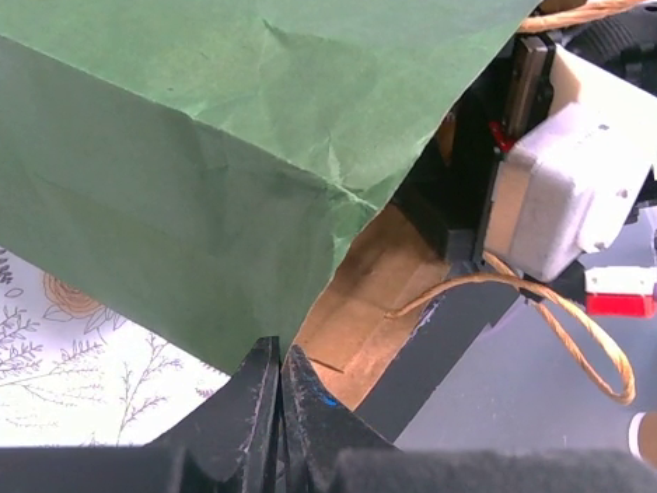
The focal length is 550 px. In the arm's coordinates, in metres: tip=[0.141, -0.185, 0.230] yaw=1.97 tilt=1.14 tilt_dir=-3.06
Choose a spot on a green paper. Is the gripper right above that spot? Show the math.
Green paper: at (178, 123)
Where the gripper would land: (80, 365)
Offset right in the picture ≈ -0.035 m, ignoring height (the point only appears right of the landing spot because of the viewpoint)
Offset up in the picture ≈ 0.054 m
Picture right, in the arm's axes = (cos(yaw), sin(yaw)) = (cos(1.97), sin(1.97)) = (-0.389, 0.921)
Picture up, in the arm's axes = (-sin(yaw), cos(yaw)) = (-0.921, -0.389)
Move = offset right × picture right + offset up × picture up = -0.035 × (-0.389, 0.921) + 0.054 × (-0.921, -0.389) = (-0.036, -0.053) m
New position = tip + move = (0.141, -0.185) + (-0.036, -0.053) = (0.105, -0.238) m
Length of the move = √((-0.036)² + (-0.053)²) = 0.064 m
Lined up (within 0.02 m)? 0.064 ≥ 0.02, so no
